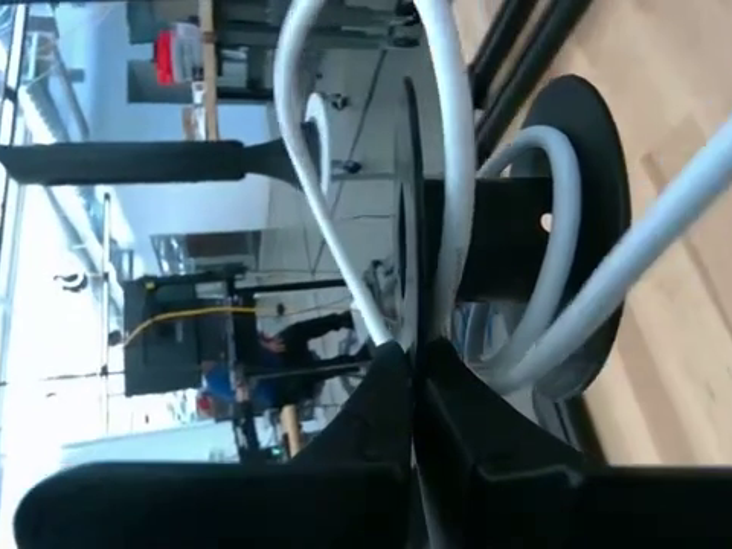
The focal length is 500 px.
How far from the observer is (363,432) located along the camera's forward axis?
6.4 cm

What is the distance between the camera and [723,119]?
270mm

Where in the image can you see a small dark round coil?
(601,168)

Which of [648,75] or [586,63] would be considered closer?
[648,75]

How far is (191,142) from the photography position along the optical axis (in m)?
1.622

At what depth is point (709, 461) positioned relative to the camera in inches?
11.48

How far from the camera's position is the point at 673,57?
0.296 metres

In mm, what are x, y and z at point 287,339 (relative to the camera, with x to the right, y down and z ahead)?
(-469, 388, 2955)

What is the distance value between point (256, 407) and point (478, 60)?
2.450 metres

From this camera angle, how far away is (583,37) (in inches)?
14.32

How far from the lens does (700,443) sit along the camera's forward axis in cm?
29.6

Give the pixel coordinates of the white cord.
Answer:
(383, 339)

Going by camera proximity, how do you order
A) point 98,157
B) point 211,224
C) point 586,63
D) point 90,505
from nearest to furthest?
point 90,505
point 586,63
point 98,157
point 211,224

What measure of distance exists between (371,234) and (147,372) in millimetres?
1539

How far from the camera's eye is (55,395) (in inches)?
146.94

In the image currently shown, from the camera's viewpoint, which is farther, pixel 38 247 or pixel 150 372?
pixel 38 247

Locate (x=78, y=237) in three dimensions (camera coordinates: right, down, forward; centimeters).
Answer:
(-239.4, -31.0, 409.8)

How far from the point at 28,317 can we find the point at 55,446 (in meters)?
0.996

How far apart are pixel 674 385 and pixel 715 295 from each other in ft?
0.218
